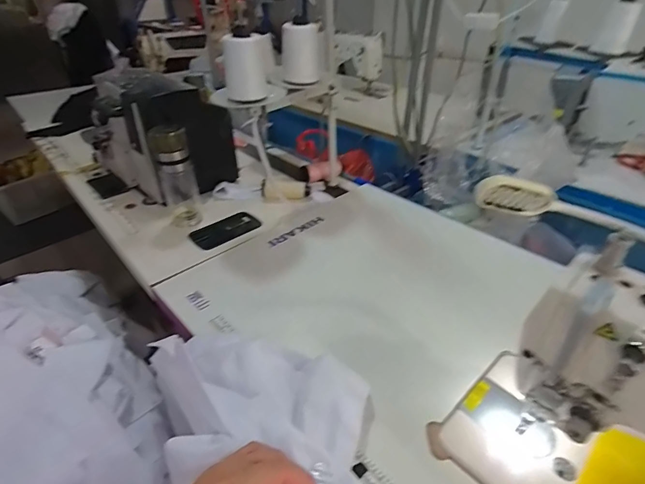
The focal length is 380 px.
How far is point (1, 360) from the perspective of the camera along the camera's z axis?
52.5 centimetres

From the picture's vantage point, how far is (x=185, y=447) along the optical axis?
0.363 metres

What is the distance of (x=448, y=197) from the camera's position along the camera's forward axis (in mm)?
861

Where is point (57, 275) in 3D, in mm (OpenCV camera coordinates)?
(-682, 85, 991)

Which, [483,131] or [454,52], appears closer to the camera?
[454,52]

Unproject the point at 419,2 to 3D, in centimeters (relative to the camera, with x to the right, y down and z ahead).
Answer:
(21.5, -52.8, 84.8)

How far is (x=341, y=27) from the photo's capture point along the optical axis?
5.467 feet

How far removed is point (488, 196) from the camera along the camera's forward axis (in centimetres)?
34.6

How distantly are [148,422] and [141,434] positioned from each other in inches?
1.11

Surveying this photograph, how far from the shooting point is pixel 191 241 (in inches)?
30.34

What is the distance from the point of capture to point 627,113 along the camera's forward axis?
1.039 m

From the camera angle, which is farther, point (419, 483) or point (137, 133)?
point (137, 133)

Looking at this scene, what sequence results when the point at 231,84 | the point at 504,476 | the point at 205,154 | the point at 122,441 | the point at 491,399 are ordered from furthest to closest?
the point at 205,154 > the point at 231,84 > the point at 122,441 > the point at 491,399 > the point at 504,476

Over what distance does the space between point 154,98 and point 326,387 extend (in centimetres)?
64.2

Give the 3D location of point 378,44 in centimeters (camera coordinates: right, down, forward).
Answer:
(22.5, -78.9, 153.8)

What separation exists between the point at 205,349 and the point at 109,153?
0.701 m

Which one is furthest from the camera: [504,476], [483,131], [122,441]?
[483,131]

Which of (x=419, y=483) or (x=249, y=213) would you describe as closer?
(x=419, y=483)

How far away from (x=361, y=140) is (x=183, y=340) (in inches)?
35.31

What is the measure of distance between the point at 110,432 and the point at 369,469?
1.150 feet

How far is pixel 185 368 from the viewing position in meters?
0.477

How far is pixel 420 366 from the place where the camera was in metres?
0.530

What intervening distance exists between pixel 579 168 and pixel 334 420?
100.2 cm
